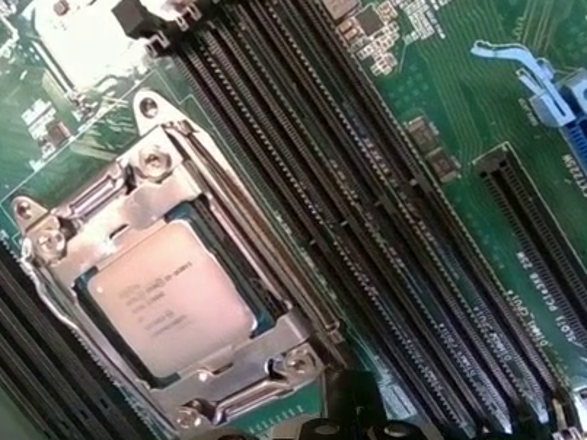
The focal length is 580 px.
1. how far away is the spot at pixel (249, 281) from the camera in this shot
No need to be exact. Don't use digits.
Sixteen centimetres
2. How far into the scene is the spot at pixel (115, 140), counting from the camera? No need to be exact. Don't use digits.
Sixteen centimetres
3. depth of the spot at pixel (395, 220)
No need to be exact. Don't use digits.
Fourteen centimetres
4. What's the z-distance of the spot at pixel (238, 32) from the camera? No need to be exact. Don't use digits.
Fourteen centimetres
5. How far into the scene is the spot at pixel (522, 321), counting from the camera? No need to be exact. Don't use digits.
Fifteen centimetres
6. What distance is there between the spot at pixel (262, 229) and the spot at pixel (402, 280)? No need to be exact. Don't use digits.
Four centimetres
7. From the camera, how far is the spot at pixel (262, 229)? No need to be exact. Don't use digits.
Sixteen centimetres
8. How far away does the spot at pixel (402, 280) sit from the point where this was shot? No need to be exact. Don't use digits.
Fifteen centimetres
